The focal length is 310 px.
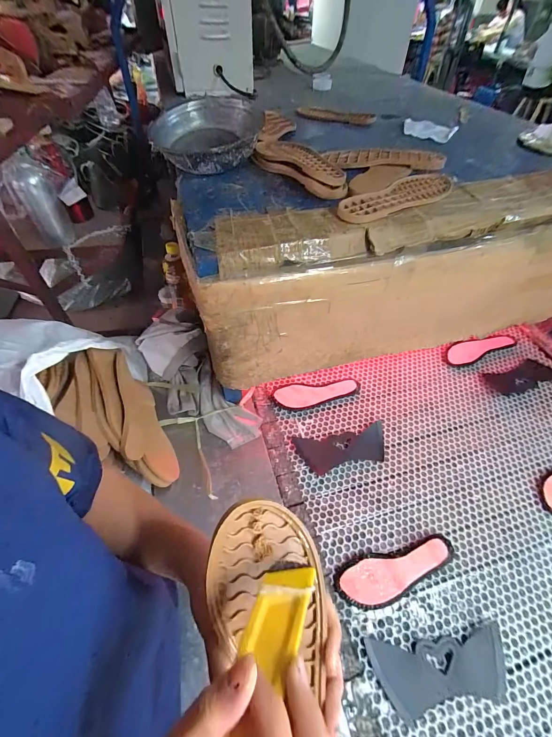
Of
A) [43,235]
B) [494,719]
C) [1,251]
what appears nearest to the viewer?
[494,719]

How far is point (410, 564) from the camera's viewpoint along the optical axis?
0.56 m

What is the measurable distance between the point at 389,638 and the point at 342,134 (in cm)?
112.1

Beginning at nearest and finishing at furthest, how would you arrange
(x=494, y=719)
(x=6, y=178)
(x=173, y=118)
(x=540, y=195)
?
(x=494, y=719), (x=540, y=195), (x=173, y=118), (x=6, y=178)

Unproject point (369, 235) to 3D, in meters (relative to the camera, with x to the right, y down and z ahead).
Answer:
(0.142, -0.203, 0.475)

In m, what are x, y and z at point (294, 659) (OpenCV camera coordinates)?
(0.010, 0.159, 0.170)

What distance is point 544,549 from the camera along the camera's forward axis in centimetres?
59.1

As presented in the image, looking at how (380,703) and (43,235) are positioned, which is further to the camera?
(43,235)

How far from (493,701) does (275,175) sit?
3.095 feet

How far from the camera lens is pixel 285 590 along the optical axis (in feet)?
0.68

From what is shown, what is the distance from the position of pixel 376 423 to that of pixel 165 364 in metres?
0.55

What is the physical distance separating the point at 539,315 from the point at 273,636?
0.89 m

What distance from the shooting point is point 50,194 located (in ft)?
2.49

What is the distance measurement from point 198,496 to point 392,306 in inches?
20.76

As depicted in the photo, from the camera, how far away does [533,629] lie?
1.711 feet

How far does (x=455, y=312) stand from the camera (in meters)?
0.65

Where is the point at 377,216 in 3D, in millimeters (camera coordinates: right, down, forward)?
(161, -241, 494)

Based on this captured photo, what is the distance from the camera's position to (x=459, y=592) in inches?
21.50

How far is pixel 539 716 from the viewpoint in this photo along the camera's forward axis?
0.46m

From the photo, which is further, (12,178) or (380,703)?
(12,178)

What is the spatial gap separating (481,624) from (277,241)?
704 mm

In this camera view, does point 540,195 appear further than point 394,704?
Yes

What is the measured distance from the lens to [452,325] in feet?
2.24
